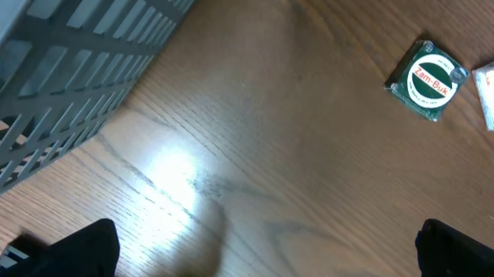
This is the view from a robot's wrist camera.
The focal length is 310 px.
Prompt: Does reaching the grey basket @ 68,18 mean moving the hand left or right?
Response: Left.

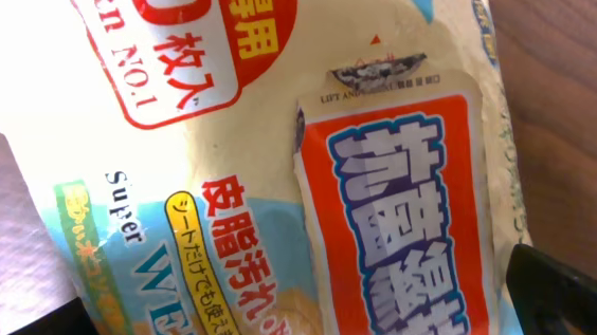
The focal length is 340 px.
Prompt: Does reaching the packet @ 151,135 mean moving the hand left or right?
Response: Left.

